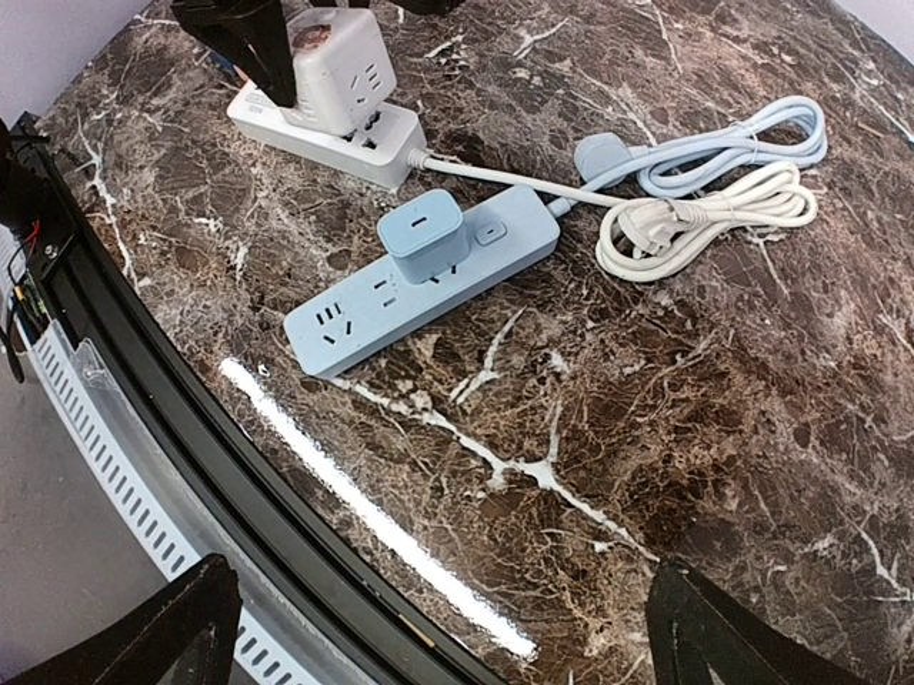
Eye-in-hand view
How far does the blue power strip sit from the gripper fingertips? In centimetres, please.

20.5

